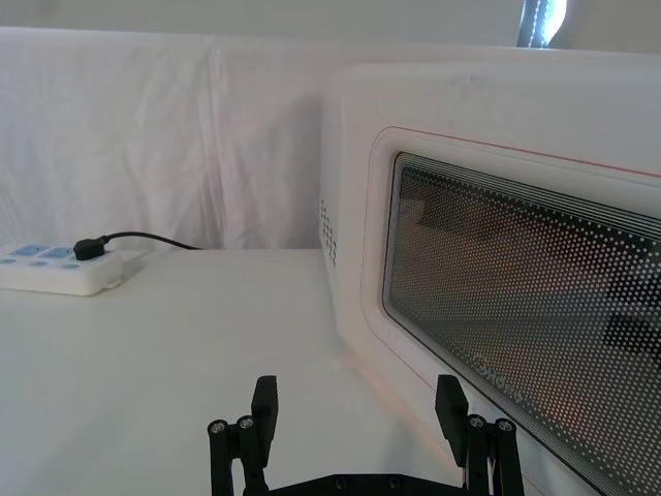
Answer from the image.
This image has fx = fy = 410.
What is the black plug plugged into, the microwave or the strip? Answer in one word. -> Strip
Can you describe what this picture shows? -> A black two-fingered gripper faces a white surface with a white microwave on the right and a white power strip with a black plug on the left, in front of a pale cloth backdrop.
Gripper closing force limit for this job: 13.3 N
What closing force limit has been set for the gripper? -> The gripper's closing force limit is 13.3 N.
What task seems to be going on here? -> The gripper seems to be approaching a microwave, perhaps to operate it, though the exact task isn't clear.
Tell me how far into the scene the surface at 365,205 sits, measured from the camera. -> In camera coordinates, the surface at 365,205 has a depth of 12.7 in.
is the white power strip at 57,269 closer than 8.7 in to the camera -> No.
